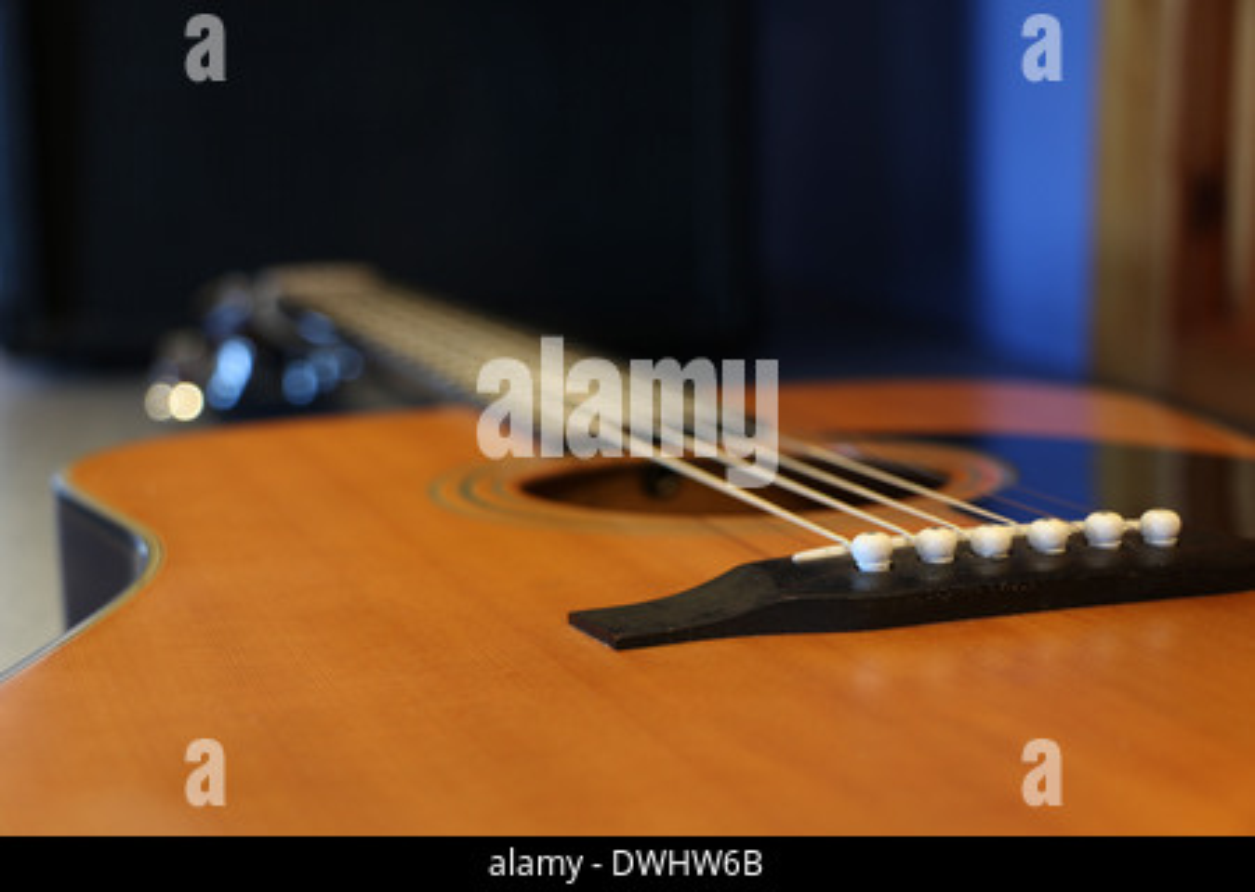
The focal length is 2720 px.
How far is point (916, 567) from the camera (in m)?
0.491
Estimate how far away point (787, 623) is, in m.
0.478
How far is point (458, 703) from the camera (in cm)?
45.3
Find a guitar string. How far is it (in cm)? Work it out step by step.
Location: (506, 341)
Edge pixels: (288, 296), (1008, 519)
Apparent size = √((1008 - 288)² + (519 - 296)²) = 754 px
Physical size ≈ 22.0 cm
Depth = focal length × physical size / apparent size = 2720 × 22.0 / 754 = 79.4 cm
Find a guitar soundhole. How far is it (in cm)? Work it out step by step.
Location: (695, 494)
Edge pixels: (522, 489), (946, 478)
Apparent size = √((946 - 522)² + (489 - 478)²) = 424 px
Physical size ≈ 9.8 cm
Depth = focal length × physical size / apparent size = 2720 × 9.8 / 424 = 62.9 cm
